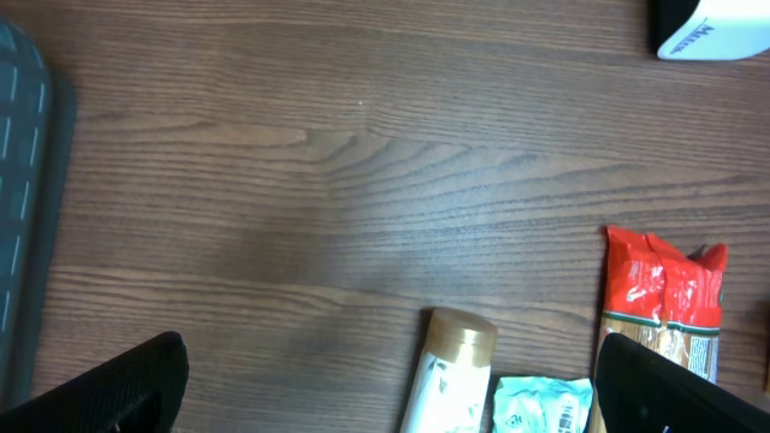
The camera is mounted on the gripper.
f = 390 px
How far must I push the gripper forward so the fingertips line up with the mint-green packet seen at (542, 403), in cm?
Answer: 12.4 centimetres along the approach axis.
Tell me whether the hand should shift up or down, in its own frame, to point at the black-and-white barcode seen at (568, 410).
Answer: Shift down.
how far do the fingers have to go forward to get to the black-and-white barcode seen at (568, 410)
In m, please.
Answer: Close to 0.123 metres.
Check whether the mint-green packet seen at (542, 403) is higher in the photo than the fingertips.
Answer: No.
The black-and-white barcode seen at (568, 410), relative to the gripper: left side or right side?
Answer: Right!
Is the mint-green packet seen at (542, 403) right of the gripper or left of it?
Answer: Right, I think.
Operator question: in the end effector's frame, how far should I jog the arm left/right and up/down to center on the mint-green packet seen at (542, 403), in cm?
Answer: You'd move 11.4 centimetres to the right and 17.4 centimetres down.
